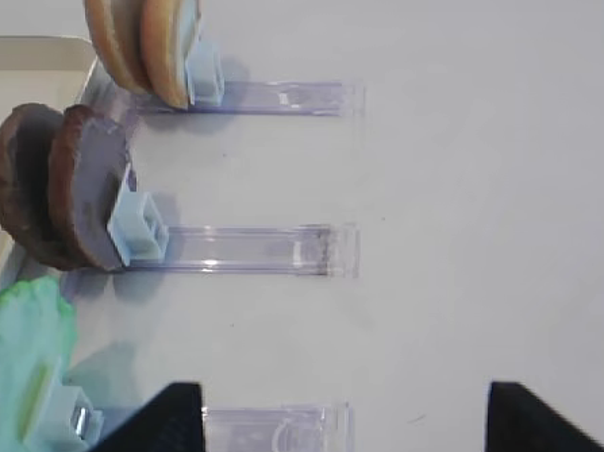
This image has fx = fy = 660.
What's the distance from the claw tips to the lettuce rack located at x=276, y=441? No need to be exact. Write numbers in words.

Twenty-two centimetres.

